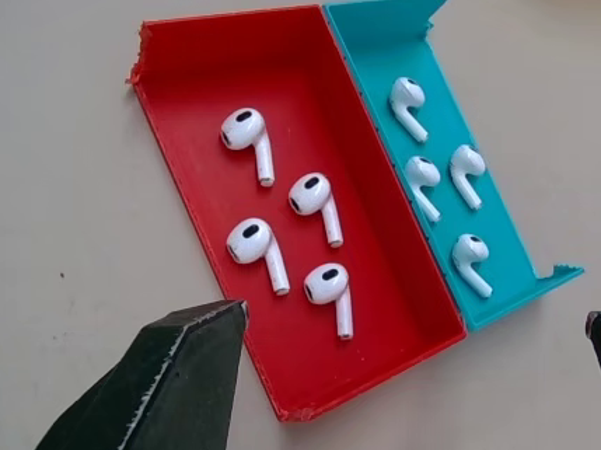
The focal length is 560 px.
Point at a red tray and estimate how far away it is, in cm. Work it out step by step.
Position in the image: (275, 63)
Edges: (198, 234), (383, 151)
Span in pixels = sqrt((383 - 198)**2 + (234 - 151)**2) = 203 px
True span ~ 7.8 cm
Depth = focal length * true span / span in pixels = 560 * 7.8 / 203 = 21.5 cm
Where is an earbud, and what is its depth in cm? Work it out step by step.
Position in the image: (244, 126)
Edges: (229, 115), (272, 162)
Span in pixels = sqrt((272 - 229)**2 + (162 - 115)**2) = 64 px
True span ~ 2.3 cm
Depth = focal length * true span / span in pixels = 560 * 2.3 / 64 = 20.1 cm
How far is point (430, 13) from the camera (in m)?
0.261
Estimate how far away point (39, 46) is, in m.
0.201
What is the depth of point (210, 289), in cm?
20.7
